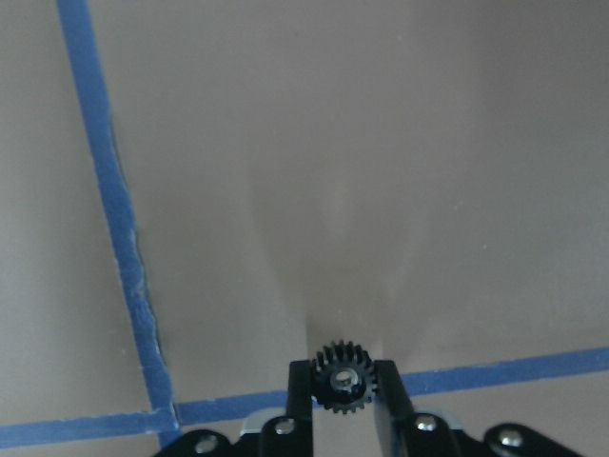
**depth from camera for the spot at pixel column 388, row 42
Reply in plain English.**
It's about 146 mm away.

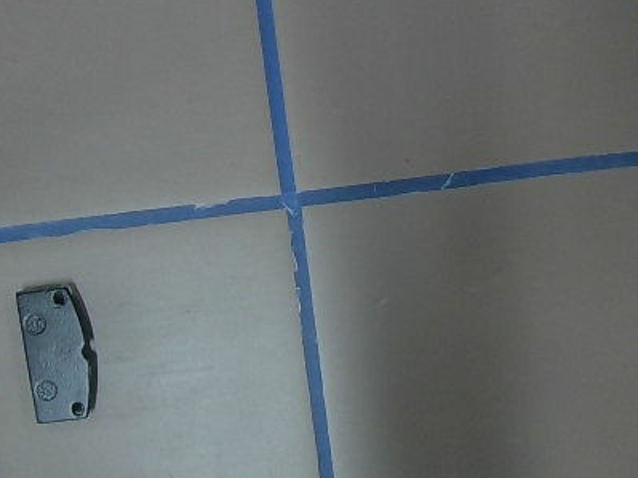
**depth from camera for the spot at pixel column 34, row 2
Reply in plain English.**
It's about 490 mm away.

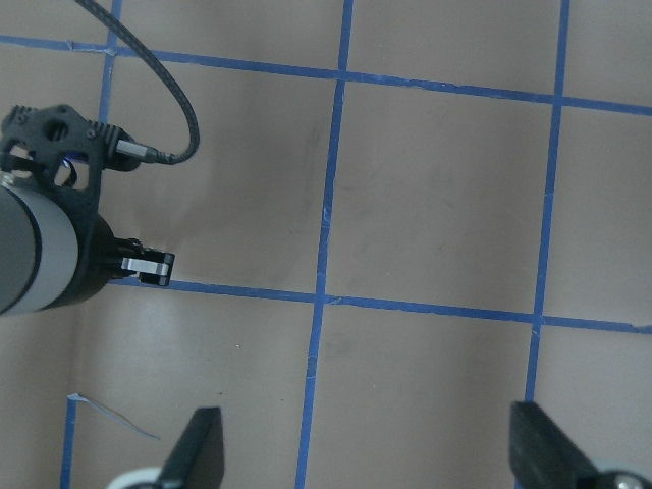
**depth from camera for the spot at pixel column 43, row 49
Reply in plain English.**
It's about 492 mm away.

